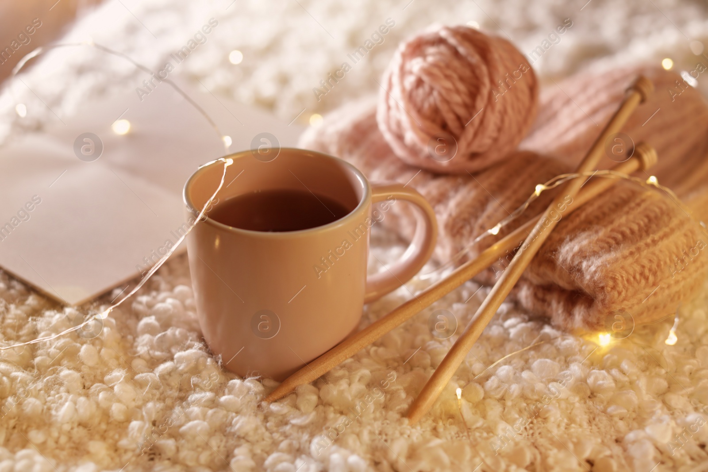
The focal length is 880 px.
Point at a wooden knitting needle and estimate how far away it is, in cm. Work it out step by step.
Location: (447, 285)
Edge pixels: (265, 398), (653, 152)
Apparent span = sqrt((653 - 265)**2 + (398 - 152)**2) = 459 px
Real span ~ 22.8 cm
Depth = focal length * real span / apparent span = 880 * 22.8 / 459 = 43.7 cm
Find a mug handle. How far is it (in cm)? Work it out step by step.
Location: (415, 247)
Edge pixels: (392, 291), (415, 190)
Apparent span = sqrt((415 - 392)**2 + (291 - 190)**2) = 104 px
Real span ~ 5.2 cm
Depth = focal length * real span / apparent span = 880 * 5.2 / 104 = 44.0 cm
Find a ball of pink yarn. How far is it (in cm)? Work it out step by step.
Location: (456, 100)
Edge pixels: (377, 120), (535, 80)
Apparent span = sqrt((535 - 377)**2 + (120 - 80)**2) = 163 px
Real span ~ 9.1 cm
Depth = focal length * real span / apparent span = 880 * 9.1 / 163 = 49.1 cm
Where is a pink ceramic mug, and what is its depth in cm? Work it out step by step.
Location: (292, 266)
Edge pixels: (202, 330), (400, 184)
Apparent span = sqrt((400 - 202)**2 + (330 - 184)**2) = 246 px
Real span ~ 11.2 cm
Depth = focal length * real span / apparent span = 880 * 11.2 / 246 = 40.1 cm
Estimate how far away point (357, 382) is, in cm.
41.1
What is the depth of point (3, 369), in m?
0.403
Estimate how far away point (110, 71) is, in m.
0.669
